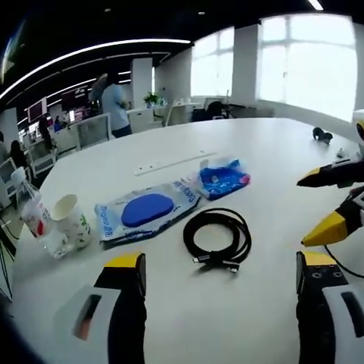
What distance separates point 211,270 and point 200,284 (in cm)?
2.8

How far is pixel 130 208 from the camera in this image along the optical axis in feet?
1.041

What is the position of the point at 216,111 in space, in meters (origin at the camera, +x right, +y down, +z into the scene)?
(0.533, -1.194, 2.473)

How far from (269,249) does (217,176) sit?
21.6 centimetres

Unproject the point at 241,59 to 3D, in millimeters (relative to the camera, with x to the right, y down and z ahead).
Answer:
(987, -2400, 2294)

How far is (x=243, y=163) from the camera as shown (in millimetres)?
479

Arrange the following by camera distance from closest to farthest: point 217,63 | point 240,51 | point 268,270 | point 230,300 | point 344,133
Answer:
1. point 230,300
2. point 268,270
3. point 344,133
4. point 240,51
5. point 217,63

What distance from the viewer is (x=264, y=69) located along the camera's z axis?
2065 mm

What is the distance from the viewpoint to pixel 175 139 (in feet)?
2.470

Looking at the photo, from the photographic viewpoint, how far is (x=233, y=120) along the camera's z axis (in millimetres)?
1186

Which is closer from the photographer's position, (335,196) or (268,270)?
(268,270)

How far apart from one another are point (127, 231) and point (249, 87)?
3125mm

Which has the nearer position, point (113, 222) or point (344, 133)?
point (113, 222)

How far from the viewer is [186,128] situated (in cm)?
95.6

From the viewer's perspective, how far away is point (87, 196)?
39.8 centimetres

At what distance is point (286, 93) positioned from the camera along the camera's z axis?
6.233ft

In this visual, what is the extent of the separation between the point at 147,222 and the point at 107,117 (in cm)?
164.1

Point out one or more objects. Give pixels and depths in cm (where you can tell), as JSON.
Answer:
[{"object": "smaller blue packet", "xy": [223, 177], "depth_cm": 38.5}, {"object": "white table", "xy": [276, 152], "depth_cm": 55.2}, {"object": "thin white strip", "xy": [174, 162], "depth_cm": 52.2}, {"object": "coiled black cable", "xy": [217, 236]}, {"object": "standing person", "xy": [115, 102]}, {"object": "paper cup", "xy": [70, 222]}]
